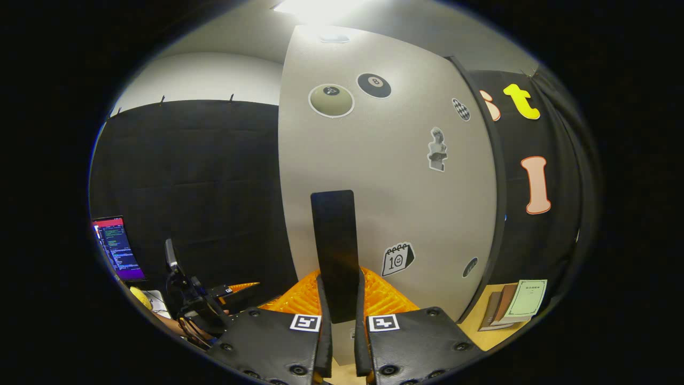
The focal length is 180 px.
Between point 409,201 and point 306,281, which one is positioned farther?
point 409,201

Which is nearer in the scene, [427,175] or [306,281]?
[306,281]

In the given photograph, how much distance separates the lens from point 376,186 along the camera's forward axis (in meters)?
0.155

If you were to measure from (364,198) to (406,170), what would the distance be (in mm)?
57

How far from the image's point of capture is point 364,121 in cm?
15.0

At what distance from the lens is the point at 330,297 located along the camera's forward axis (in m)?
0.107

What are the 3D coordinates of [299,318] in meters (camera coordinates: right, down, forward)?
(-0.021, 0.068, 0.062)

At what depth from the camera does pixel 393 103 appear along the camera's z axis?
6.30 inches

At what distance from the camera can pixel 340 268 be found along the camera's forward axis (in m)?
0.109

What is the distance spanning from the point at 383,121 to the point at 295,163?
10.0 cm

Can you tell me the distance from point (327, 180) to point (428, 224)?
0.125 meters

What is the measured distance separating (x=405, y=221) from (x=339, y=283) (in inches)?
3.85

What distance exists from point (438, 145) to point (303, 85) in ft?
0.556

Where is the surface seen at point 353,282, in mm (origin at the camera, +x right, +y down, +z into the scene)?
(8, 71, 111)

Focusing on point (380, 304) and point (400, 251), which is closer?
point (380, 304)

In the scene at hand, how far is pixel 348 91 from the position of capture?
0.144 meters

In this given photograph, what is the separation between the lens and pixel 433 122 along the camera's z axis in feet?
0.574

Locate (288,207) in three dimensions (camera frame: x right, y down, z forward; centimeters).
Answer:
(-4.4, 1.0, 13.4)

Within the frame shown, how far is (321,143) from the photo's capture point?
0.138 metres

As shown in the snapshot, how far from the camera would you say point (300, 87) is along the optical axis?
0.131 m

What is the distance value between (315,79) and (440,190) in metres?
0.194
